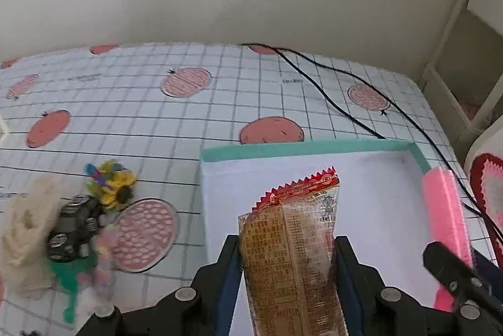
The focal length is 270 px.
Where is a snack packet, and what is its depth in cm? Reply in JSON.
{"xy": [295, 281], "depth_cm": 9.8}
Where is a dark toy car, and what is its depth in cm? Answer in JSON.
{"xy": [72, 230], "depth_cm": 15.1}
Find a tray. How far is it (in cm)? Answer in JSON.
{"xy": [215, 206], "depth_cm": 22.9}
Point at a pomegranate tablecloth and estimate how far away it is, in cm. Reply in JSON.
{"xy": [206, 116], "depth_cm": 29.8}
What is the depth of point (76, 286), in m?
0.15
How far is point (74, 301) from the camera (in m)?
0.14
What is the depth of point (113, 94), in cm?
30.0
